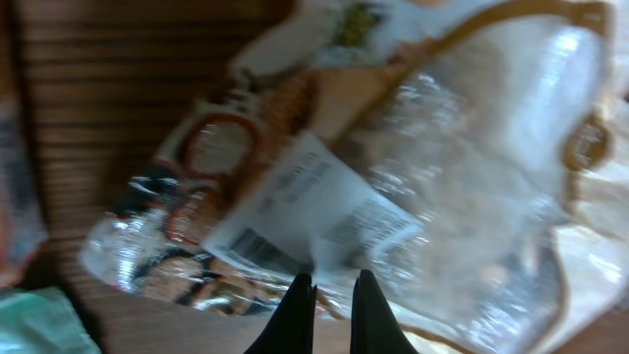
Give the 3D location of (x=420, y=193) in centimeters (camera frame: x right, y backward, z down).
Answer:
(3.1, -9.7, 0.5)

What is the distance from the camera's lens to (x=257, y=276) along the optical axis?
10.8 centimetres

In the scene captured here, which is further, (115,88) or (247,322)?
(247,322)

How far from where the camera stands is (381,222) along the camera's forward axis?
0.322 ft

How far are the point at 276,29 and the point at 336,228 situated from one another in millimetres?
58

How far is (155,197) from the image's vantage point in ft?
0.31

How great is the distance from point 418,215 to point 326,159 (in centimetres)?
3.5

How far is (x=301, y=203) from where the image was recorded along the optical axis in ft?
0.31

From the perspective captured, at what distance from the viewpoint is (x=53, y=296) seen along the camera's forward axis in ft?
0.35

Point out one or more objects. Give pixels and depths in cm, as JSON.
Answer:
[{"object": "white sticker", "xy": [314, 212], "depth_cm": 9.5}, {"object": "barcode", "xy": [257, 245], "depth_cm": 10.0}]

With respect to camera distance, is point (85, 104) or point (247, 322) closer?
point (85, 104)

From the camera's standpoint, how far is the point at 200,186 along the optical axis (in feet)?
0.30

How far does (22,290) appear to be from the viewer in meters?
0.10

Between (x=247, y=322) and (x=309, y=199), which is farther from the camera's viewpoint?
(x=247, y=322)

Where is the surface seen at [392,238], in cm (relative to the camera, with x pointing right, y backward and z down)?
(2.4, -10.1, 1.9)

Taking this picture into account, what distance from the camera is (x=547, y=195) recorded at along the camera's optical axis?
0.10 m

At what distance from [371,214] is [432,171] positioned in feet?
0.07
